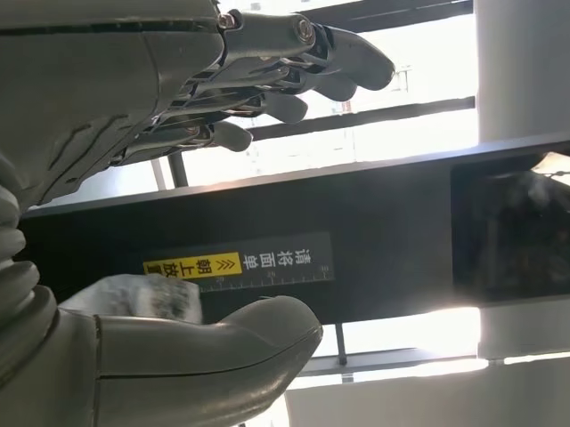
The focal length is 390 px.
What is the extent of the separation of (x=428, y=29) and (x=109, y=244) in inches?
78.54

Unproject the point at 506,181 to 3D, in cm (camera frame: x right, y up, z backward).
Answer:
(17.5, 2.6, -30.4)

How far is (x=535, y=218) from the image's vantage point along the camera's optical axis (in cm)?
31.3

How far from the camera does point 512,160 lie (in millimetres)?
299

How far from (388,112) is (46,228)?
1.91m

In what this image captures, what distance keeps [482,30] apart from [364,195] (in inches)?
70.49

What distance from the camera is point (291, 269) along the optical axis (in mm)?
342

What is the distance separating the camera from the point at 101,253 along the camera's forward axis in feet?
1.17

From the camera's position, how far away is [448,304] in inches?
13.48

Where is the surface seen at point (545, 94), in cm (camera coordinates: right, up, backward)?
(116.0, 53.0, -170.7)

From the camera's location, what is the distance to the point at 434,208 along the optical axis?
1.033 feet

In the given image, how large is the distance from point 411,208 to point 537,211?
102 millimetres

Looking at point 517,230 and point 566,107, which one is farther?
point 566,107

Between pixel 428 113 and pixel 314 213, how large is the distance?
6.205 feet

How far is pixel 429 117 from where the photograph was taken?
78.78 inches

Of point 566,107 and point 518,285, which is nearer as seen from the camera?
point 518,285

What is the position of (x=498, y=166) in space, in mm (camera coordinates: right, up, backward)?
(167, 37, -301)

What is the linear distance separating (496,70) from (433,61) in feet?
1.02

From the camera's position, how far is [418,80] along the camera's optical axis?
195.8 centimetres

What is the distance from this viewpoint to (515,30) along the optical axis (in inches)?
65.97
